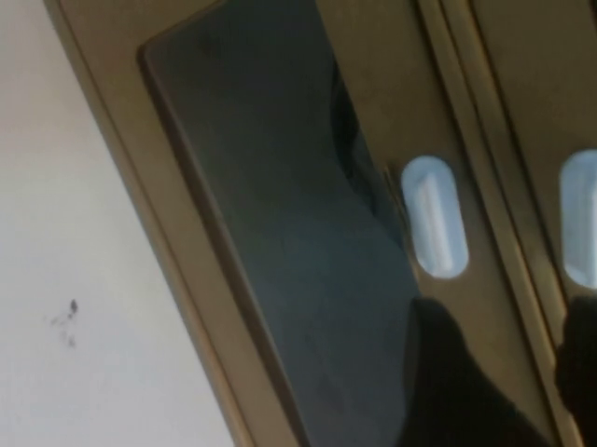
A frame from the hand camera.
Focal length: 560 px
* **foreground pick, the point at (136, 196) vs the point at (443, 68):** point at (443, 68)
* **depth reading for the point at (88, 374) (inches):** 8.2
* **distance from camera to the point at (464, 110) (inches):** 6.4
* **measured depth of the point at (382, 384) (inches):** 8.8
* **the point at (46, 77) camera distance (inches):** 9.1
